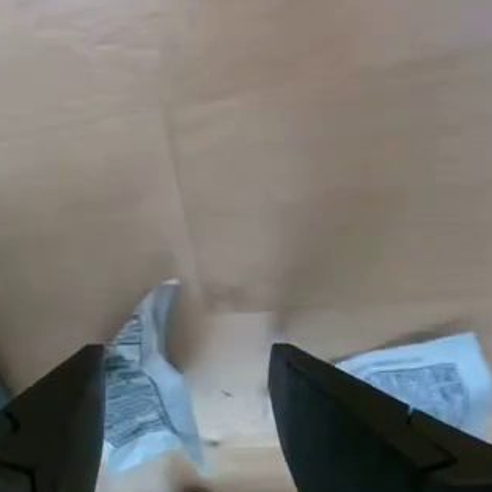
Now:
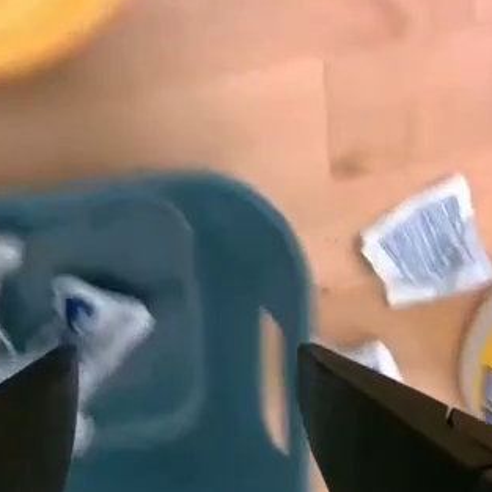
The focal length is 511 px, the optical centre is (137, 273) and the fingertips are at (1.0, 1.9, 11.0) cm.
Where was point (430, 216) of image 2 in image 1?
[401, 383]
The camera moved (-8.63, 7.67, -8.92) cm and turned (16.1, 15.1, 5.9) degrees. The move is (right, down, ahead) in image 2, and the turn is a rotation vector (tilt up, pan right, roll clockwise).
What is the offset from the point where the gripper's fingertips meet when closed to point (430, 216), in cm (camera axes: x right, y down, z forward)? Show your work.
Match in image 1: (401, 383)
Lens distortion: small
With the camera's turn undone = (401, 383) rotated by (-16.1, -15.1, -5.9) degrees = (280, 505)
Shift in y = 505 - 216 = 289 px
Pixels from centre = 505 - 273 = 232 px
Depth = (focal length · move down - pixels from centre · move ahead) / shift = (511 · 7.67 - 232 · (-8.92)) / 289 = (3919.37 - (-2069.44)) / 289 = 5988.81 / 289 = 20.7 cm
Right of the camera = (x - centre x) · depth / focal length = (430 - 137) · 20.7 / 511 = 11.9 cm
Down from the camera = (y - centre y) · depth / focal length = (216 - 273) · 20.7 / 511 = -2.3 cm
From the fingertips = (right, down, depth) - fingertips = (11.9, -2.3, 20.7) - (1.0, 1.9, 11.0) = (10.9, -4.2, 9.7) cm
Would the fingertips close on that exact spot? no
